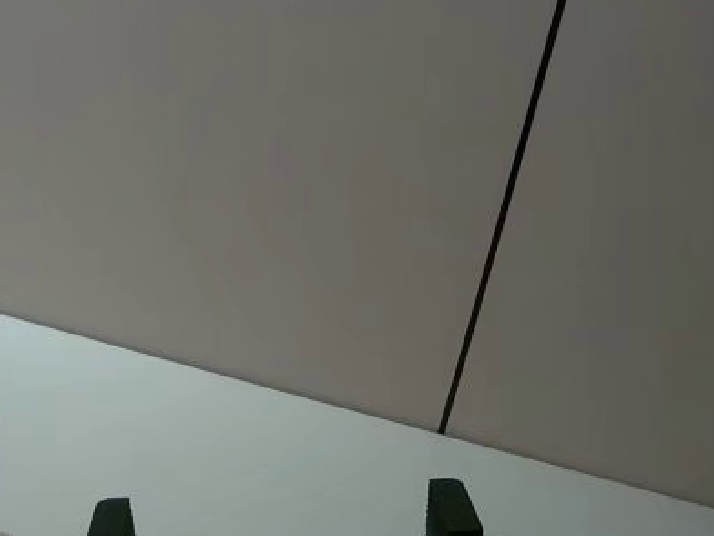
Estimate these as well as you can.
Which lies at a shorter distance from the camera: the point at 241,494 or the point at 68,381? The point at 241,494.
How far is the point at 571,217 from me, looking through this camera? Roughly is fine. 426 mm.
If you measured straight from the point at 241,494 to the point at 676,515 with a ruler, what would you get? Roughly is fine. 276 mm.
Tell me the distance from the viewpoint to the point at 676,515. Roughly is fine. 474 mm.
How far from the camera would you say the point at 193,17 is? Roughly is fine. 421 mm.
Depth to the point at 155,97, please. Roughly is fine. 446 mm.
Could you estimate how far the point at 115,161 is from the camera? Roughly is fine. 470 mm.
